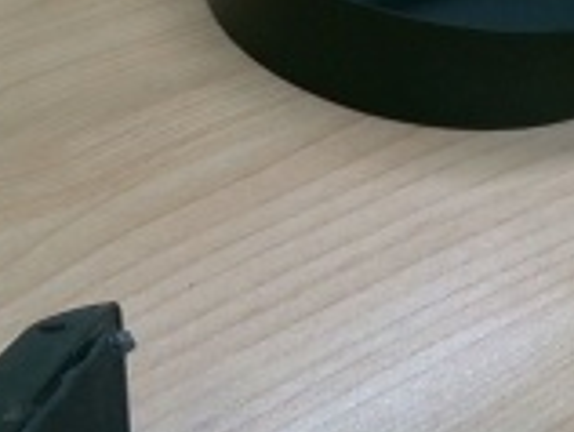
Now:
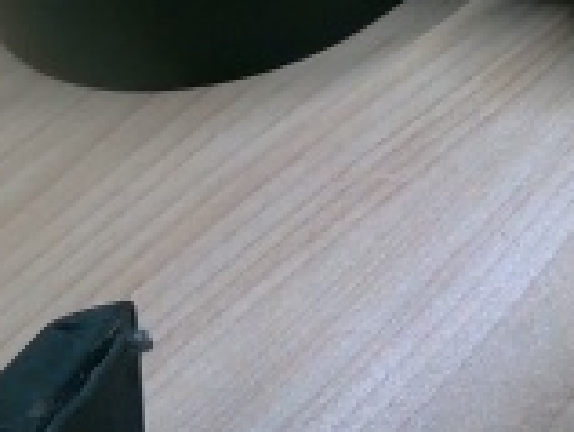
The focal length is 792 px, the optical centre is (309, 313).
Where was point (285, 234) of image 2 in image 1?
[489, 291]
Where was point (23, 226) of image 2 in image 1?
[227, 204]
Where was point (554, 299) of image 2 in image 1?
out of view
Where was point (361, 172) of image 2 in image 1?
[565, 254]
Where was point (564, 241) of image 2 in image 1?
out of view
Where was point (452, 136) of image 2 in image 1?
out of view
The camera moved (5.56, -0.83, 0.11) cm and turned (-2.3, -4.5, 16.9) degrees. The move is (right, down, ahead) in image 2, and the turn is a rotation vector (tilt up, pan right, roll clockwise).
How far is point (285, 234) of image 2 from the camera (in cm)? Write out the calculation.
Match in image 1: (489, 291)
Lens distortion: small
Corrected for the turn = (489, 291) rotated by (2.3, 4.5, -16.9) degrees = (536, 197)
Shift in x = 536 - 285 = 251 px
Pixels from centre = 536 - 309 = 227 px
Depth = (focal length × move right - pixels from centre × move ahead) / shift = (792 × 5.56 - 227 × 0.11) / 251 = (4403.52 - 24.97) / 251 = 4378.55 / 251 = 17.4 cm
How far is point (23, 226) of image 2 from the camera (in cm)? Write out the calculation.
Match in image 1: (227, 204)
Lens distortion: small
Corrected for the turn = (227, 204) rotated by (2.3, 4.5, -16.9) degrees = (256, 192)
Shift in x = 256 - 23 = 233 px
Pixels from centre = 256 - 309 = -53 px
Depth = (focal length × move right - pixels from centre × move ahead) / shift = (792 × 5.56 - (-53) × 0.11) / 233 = (4403.52 - (-5.83)) / 233 = 4409.35 / 233 = 18.9 cm
